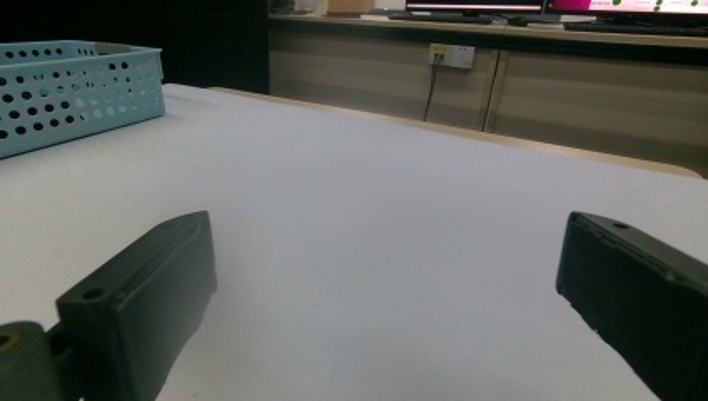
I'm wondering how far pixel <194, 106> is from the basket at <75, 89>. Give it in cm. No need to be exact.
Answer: Just about 16 cm.
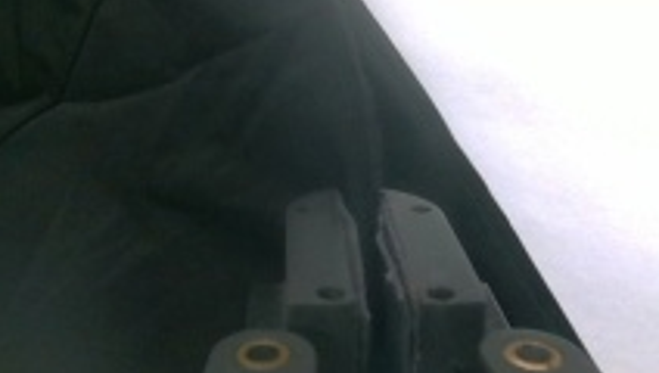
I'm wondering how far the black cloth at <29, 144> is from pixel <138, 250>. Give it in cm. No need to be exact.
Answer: Just about 5 cm.
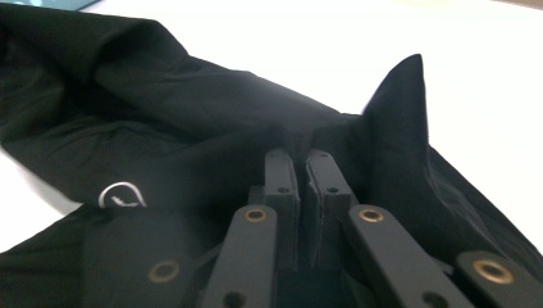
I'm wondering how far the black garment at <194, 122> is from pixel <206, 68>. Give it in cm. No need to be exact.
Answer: Just about 5 cm.
